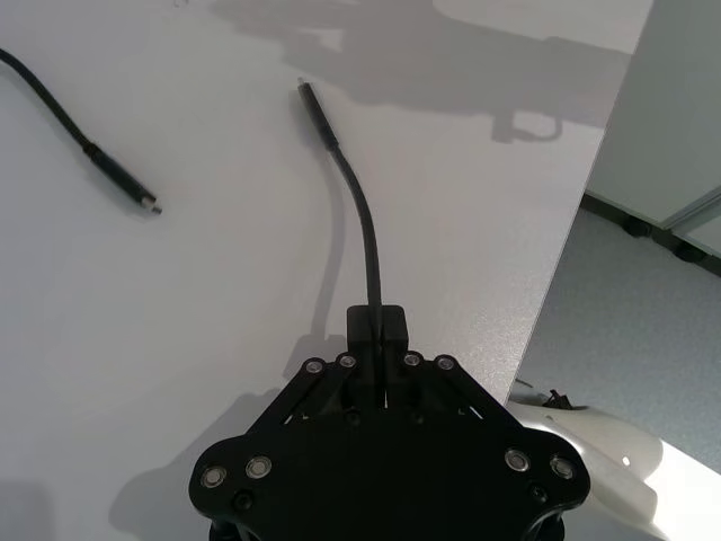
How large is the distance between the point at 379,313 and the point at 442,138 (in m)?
0.105

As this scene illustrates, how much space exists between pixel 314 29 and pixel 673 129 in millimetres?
1064

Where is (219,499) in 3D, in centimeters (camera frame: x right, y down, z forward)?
(-3.1, 5.0, 9.7)

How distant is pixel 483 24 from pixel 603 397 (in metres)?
1.093

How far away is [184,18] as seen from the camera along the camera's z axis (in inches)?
9.22

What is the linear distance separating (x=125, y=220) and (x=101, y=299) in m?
0.035

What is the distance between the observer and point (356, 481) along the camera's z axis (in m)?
0.100

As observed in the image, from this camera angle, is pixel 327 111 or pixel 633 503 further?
pixel 633 503

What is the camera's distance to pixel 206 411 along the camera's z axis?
0.511 feet

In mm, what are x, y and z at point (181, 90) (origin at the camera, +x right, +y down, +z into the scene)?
(-86, -88, 214)

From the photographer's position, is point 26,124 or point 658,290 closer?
point 26,124

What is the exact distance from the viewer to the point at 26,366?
0.153 meters

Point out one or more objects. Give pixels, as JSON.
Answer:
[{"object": "data cable", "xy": [366, 223]}]

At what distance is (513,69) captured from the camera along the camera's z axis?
24.8 centimetres

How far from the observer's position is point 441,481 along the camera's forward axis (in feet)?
0.327

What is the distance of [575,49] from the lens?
262mm

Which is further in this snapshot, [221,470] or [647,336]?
[647,336]

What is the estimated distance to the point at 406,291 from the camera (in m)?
0.186
